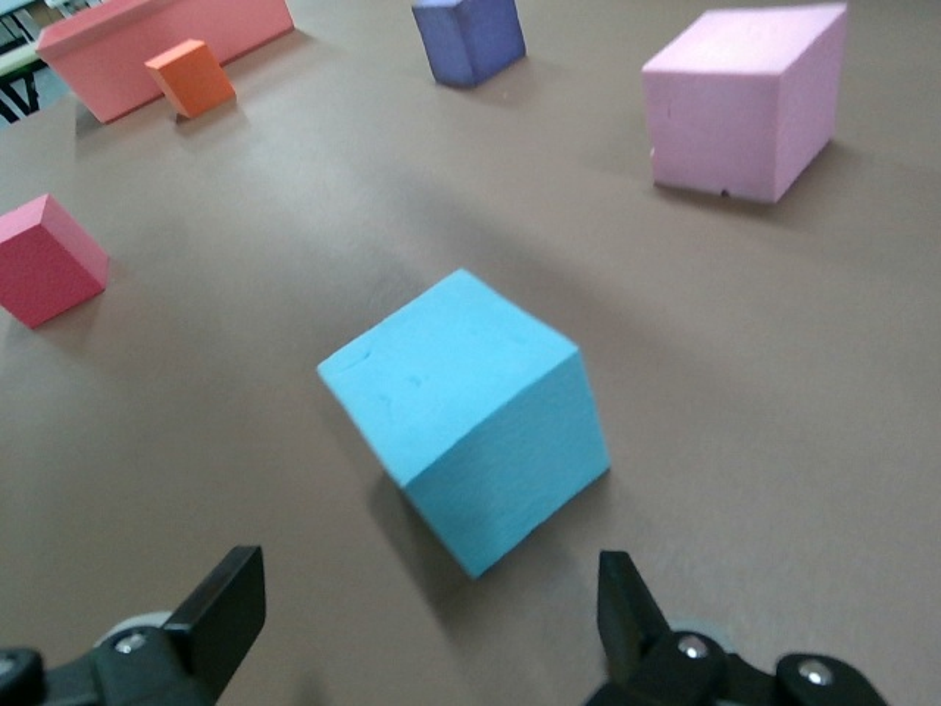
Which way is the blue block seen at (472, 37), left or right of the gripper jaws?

Hmm, right.

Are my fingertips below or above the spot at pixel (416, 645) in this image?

In the image, the fingertips are above the spot at pixel (416, 645).

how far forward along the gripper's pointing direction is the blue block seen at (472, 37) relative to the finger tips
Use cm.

Looks like 32.5 cm.

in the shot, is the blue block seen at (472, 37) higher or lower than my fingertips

In the shot, the blue block seen at (472, 37) appears higher than the fingertips.

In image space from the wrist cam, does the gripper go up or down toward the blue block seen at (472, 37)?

Move the hand up.

